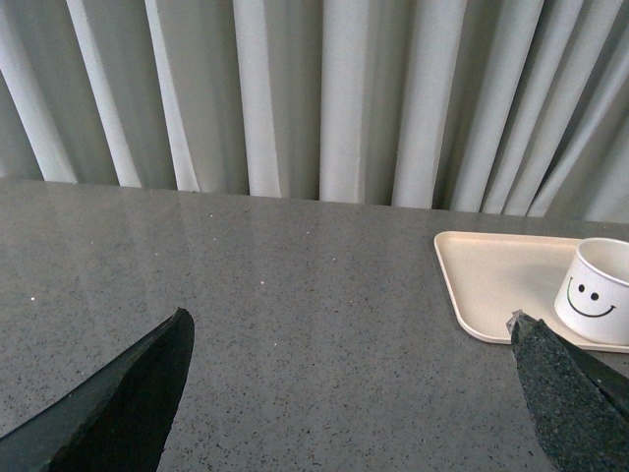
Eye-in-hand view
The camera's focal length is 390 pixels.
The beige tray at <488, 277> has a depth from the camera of 52.1 cm.
